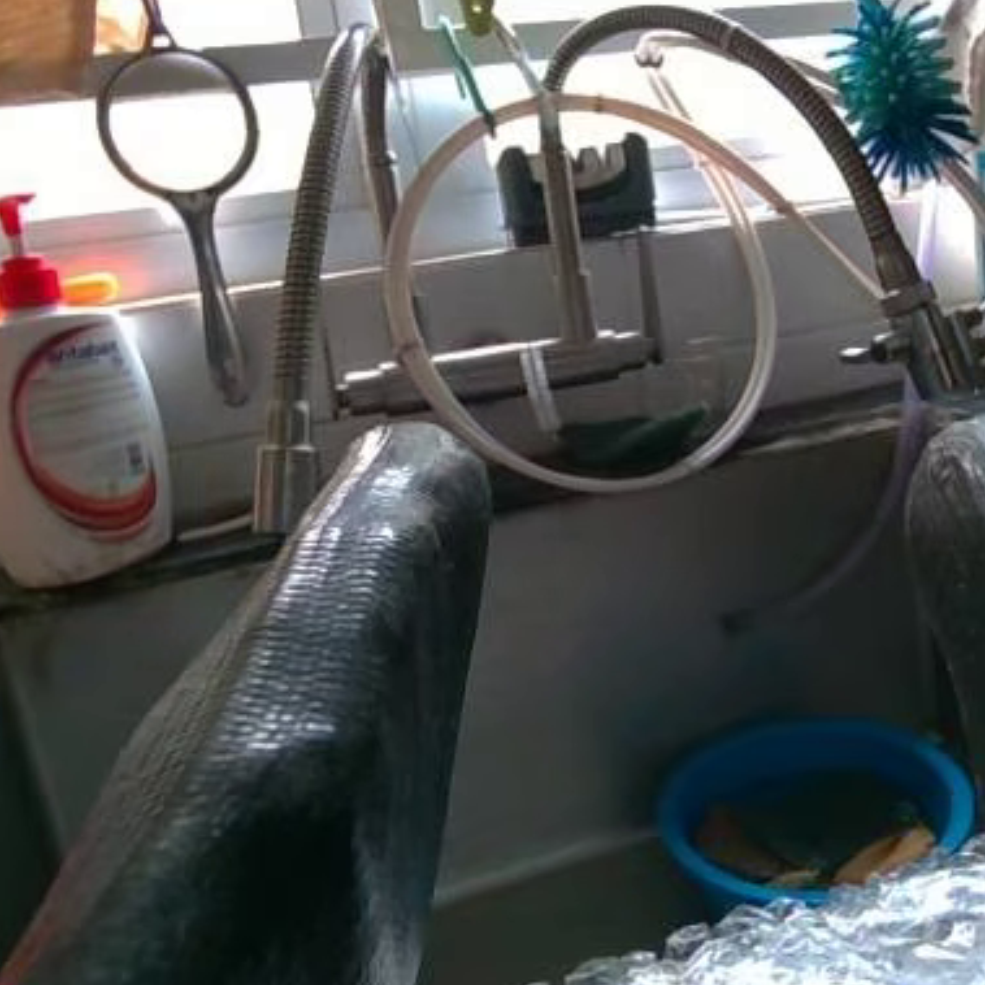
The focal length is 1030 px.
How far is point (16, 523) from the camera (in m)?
0.50
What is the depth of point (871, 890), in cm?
16.1
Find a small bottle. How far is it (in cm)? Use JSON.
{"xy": [58, 414], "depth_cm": 50.0}
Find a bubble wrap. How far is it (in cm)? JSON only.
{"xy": [913, 960], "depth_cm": 14.4}
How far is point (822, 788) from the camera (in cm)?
60.1
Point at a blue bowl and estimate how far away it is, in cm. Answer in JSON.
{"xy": [791, 747], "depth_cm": 61.5}
